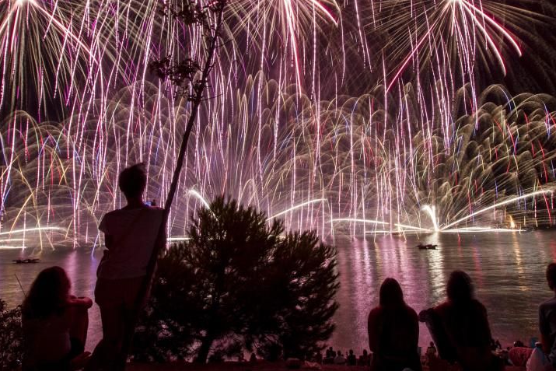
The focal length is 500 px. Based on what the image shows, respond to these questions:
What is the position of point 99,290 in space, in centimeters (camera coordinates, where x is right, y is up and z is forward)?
(-151, -88, 435)

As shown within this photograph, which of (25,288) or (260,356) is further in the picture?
(25,288)

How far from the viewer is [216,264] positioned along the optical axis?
347 inches

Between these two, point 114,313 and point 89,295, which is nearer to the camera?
point 114,313

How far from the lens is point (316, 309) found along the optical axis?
904 centimetres

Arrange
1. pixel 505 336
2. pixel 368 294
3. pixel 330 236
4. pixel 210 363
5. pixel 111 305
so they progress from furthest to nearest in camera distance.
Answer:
pixel 330 236, pixel 368 294, pixel 505 336, pixel 210 363, pixel 111 305

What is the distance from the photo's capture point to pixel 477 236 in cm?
7305

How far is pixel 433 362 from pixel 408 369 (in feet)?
2.58

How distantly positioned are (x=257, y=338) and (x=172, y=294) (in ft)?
5.74

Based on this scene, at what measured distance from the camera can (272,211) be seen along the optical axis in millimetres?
57294

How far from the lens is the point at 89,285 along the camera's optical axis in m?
30.2

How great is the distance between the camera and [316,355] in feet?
29.7

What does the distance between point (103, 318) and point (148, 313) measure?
13.5 feet

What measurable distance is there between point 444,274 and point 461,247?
2434 cm

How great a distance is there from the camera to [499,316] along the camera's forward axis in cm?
1802

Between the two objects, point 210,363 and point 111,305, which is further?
point 210,363

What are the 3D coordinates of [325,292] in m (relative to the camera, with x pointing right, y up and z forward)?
(0.87, -1.94, 9.18)

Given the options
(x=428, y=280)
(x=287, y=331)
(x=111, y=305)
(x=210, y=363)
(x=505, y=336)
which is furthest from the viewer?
(x=428, y=280)

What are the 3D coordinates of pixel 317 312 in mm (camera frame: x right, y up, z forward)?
(715, -2256, 9038)

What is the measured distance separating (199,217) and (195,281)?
4.24 feet

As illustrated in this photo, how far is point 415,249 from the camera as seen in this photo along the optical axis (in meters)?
52.8

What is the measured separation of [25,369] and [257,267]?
484 centimetres

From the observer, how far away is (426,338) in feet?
44.9
